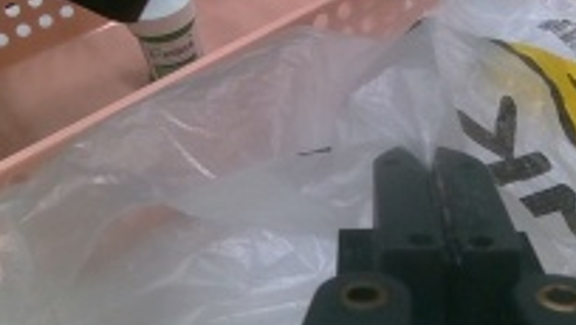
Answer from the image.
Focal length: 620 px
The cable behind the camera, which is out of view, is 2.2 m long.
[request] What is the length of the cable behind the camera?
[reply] The cable behind the camera is 2.2 m long.
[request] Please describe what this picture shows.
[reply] The picture shows a dark gripper above a translucent plastic bag with black lettering and a yellow area, with perforated pink plastic and a white container with green markings behind it.
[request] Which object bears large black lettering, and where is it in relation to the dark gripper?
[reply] A plastic bag with large black lettering lies beneath and beside the dark gripper.
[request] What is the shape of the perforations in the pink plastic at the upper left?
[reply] Round
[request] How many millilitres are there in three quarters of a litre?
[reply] There are 750 millilitres in three quarters of a litre.
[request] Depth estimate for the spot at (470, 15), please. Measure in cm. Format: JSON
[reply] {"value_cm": 36.6}
